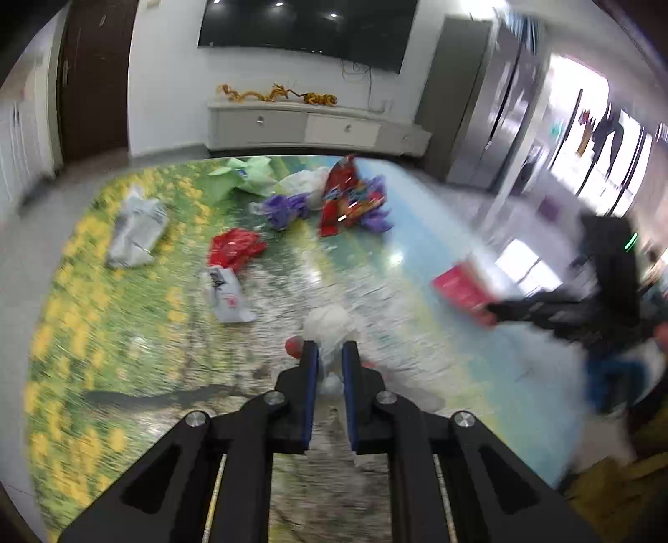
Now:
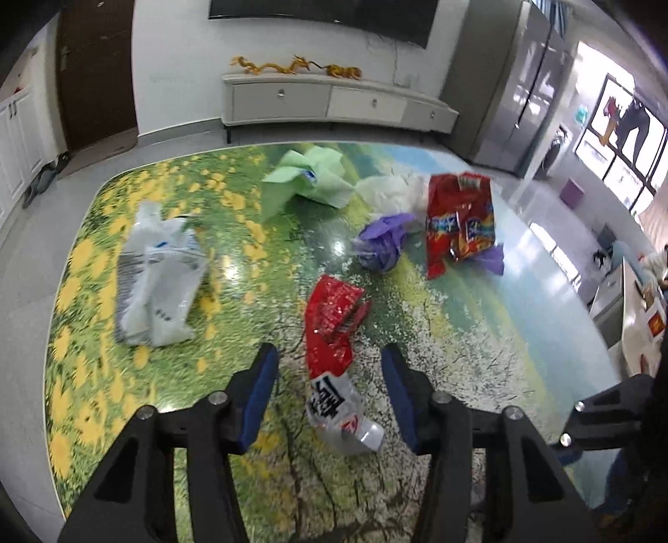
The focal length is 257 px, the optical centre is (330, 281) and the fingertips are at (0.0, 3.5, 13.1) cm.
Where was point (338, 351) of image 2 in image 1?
[232, 264]
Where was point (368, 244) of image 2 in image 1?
[266, 206]
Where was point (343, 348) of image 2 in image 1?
[236, 263]
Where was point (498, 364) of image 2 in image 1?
[378, 293]
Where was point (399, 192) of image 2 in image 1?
[307, 180]
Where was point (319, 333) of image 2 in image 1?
[221, 255]
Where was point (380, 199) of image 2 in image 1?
[292, 186]
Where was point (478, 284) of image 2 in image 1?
[371, 243]
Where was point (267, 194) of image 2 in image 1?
[214, 187]
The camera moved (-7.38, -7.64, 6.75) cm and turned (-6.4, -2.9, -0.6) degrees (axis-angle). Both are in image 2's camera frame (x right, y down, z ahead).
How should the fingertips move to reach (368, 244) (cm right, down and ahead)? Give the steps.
In image 1: (266, 206)
Lens distortion: small
Without the rotation = (266, 206) rotated by (6.4, 2.9, 0.6) degrees = (278, 174)
Parallax in x = 278 - 368 = -90 px
Pixels from centre = 278 - 330 = -52 px
Depth = (focal length * move right - pixels from centre * move ahead) / parallax = (257 * (-7.38) - (-52) * 6.75) / (-90) = (-1896.66 - (-351)) / (-90) = -1545.66 / (-90) = 17.2 cm
Right of the camera = (x - centre x) * depth / focal length = (368 - 330) * 17.2 / 257 = 2.5 cm
Down from the camera = (y - centre y) * depth / focal length = (244 - 281) * 17.2 / 257 = -2.5 cm
From the fingertips = (right, down, depth) - fingertips = (2.5, -2.5, 17.2) - (0.0, 3.5, 13.1) = (2.5, -6.0, 4.1) cm
If I closed now, would that point be between the fingertips? no
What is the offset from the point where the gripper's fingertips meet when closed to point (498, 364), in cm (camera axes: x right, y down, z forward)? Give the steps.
In image 1: (378, 293)
Lens distortion: too large to triangulate
Estimated depth: about 15.8 cm
Right of the camera: about 12.9 cm
Down from the camera: about 6.3 cm
From the fingertips = (right, down, depth) - fingertips = (12.9, 6.3, 15.8) - (0.0, 3.5, 13.1) = (12.9, 2.8, 2.7) cm
If I closed now, would that point be between the fingertips? no
